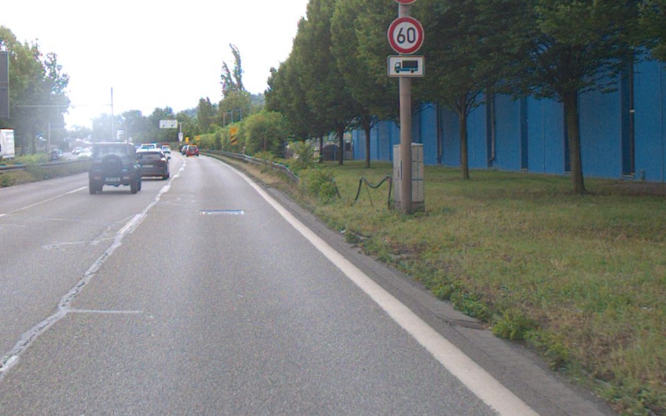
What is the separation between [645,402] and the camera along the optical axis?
711cm

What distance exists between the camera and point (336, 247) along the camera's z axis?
1760cm

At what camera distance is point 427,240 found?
17562 millimetres

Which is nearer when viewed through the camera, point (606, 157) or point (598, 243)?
point (598, 243)

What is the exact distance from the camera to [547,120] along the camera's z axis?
50.2m

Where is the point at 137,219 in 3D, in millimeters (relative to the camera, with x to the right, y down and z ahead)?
(-4391, 255, 24167)

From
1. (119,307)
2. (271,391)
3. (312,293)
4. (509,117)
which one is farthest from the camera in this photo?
(509,117)

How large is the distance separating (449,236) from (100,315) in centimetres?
870

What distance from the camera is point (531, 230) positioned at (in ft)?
60.3

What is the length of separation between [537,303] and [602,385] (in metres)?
2.77

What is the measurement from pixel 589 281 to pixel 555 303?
872 mm

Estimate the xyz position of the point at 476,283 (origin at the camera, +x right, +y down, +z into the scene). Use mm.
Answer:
(1552, 777, 12099)

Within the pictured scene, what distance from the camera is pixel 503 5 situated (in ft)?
89.4

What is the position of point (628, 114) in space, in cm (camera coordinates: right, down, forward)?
(1076, -327, 4087)

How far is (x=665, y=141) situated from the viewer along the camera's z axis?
3776cm

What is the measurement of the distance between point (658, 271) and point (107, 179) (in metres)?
26.2

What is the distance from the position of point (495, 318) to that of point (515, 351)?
165cm

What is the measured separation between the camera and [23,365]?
7.61 m

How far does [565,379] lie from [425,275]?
579cm

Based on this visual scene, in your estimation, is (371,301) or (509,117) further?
(509,117)

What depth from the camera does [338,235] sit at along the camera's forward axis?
20127 mm

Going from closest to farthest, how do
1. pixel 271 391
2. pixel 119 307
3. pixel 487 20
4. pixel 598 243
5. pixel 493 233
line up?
pixel 271 391 < pixel 119 307 < pixel 598 243 < pixel 493 233 < pixel 487 20

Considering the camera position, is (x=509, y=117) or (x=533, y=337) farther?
(x=509, y=117)
